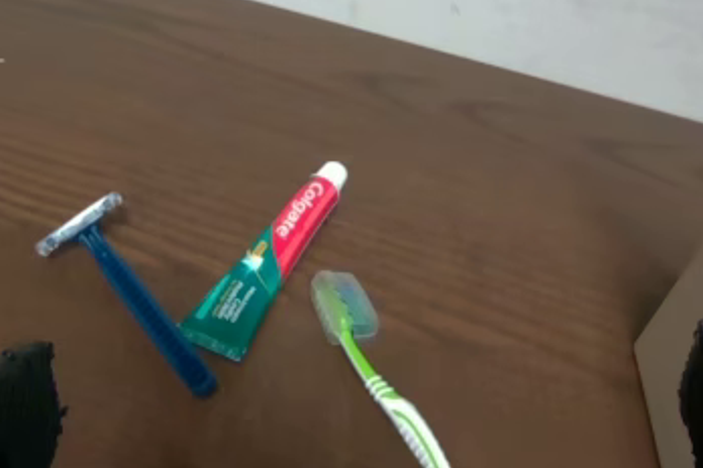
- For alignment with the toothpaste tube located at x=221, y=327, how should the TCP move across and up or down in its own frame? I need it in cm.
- 6.1 cm to the left, 13.3 cm down
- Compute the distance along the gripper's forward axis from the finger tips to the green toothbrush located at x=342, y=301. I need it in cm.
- 18.2 cm
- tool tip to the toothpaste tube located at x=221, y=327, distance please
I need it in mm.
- 212 mm
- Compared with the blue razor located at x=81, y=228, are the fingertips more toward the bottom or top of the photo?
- bottom
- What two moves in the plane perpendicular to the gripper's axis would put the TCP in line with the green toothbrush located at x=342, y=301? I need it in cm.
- 0.8 cm to the left, 14.1 cm down
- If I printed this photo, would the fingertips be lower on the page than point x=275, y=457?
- no
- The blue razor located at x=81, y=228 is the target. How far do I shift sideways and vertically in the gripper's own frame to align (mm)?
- 138 mm to the left, 112 mm down
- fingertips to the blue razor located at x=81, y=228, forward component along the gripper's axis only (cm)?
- 20.2 cm
